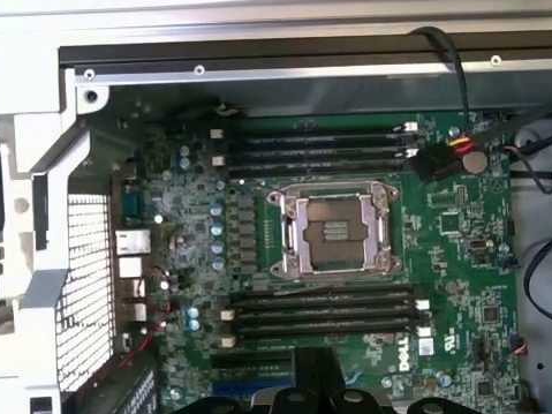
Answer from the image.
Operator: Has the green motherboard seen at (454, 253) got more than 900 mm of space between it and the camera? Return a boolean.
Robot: False
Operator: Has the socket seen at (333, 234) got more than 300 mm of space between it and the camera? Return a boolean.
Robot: True
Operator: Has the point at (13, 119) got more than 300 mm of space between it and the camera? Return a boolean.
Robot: False
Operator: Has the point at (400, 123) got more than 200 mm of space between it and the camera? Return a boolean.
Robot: True
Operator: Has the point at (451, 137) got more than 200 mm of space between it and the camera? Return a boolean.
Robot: True
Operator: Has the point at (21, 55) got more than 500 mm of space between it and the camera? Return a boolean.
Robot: False
